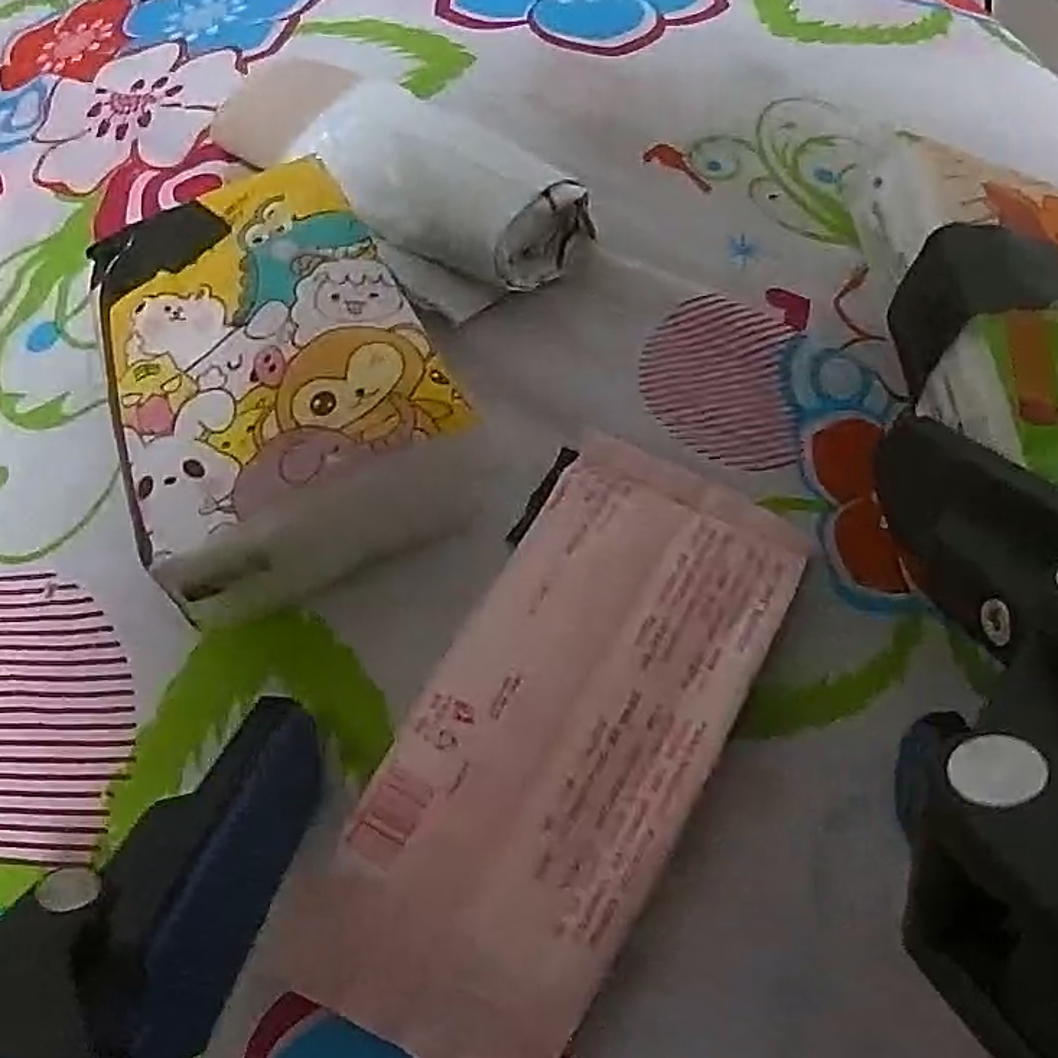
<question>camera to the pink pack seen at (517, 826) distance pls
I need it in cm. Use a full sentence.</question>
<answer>The camera sees the pink pack seen at (517, 826) at a depth of 10.6 cm.</answer>
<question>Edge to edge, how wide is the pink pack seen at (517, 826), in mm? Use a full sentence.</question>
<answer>A gripper closing on the pink pack seen at (517, 826) needs an opening of about 38 mm.</answer>
